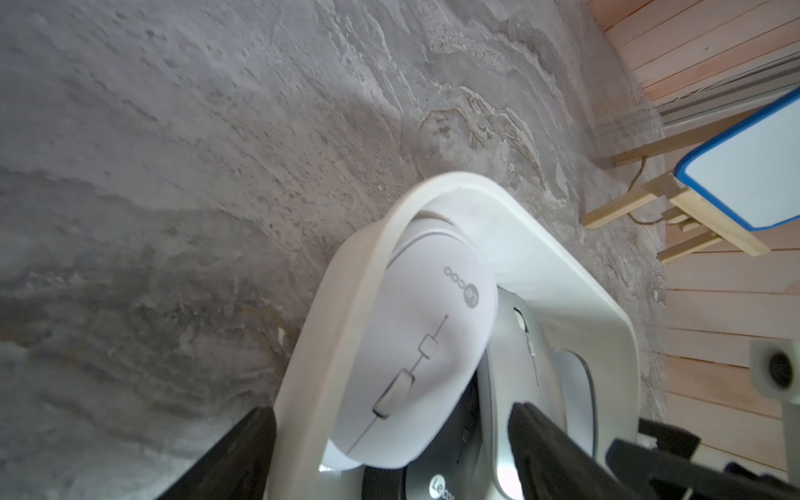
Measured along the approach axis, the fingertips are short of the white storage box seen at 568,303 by 3.2in.
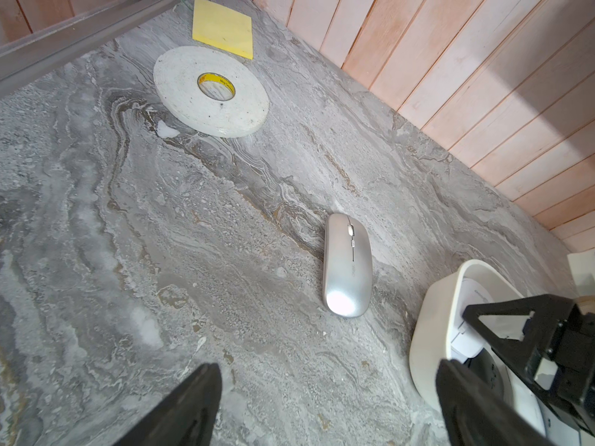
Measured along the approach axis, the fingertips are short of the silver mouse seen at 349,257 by 6.2in.
